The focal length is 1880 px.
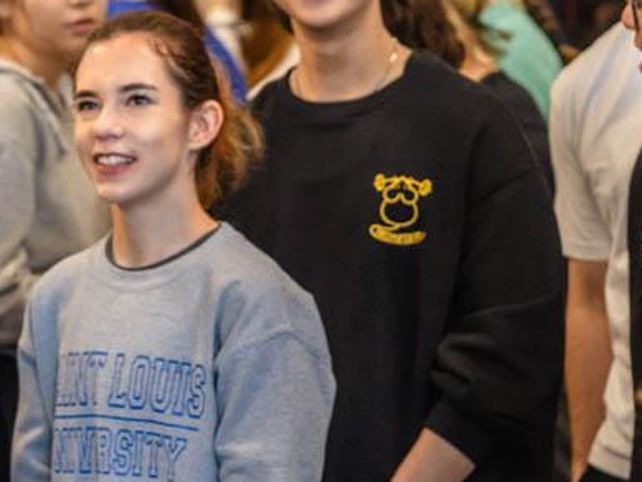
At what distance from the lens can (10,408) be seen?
119 inches

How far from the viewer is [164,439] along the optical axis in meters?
2.41

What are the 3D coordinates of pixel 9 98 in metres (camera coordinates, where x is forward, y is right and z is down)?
(3.08, -0.51, -0.23)

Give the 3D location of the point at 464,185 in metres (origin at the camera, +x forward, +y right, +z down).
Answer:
(2.67, 0.20, -0.08)

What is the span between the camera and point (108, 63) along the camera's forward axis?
102 inches

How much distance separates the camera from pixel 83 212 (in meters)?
3.12

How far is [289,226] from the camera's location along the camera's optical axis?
2705mm

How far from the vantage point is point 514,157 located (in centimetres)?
269

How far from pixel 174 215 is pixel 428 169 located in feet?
1.23

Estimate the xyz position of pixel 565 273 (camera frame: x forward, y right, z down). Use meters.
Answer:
(2.76, 0.36, 0.05)

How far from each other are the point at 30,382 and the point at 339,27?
0.68 meters

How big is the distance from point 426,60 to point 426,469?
604 mm

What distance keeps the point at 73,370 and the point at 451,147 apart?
0.62 metres

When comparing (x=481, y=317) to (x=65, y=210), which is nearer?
(x=481, y=317)

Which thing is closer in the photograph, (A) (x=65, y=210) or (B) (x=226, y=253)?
(B) (x=226, y=253)

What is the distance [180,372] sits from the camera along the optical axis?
242 cm

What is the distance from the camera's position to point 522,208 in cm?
267

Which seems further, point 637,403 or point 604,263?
point 604,263

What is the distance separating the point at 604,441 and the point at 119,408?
2.39 ft

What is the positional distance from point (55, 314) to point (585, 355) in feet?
3.14

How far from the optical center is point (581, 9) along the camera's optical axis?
5660mm
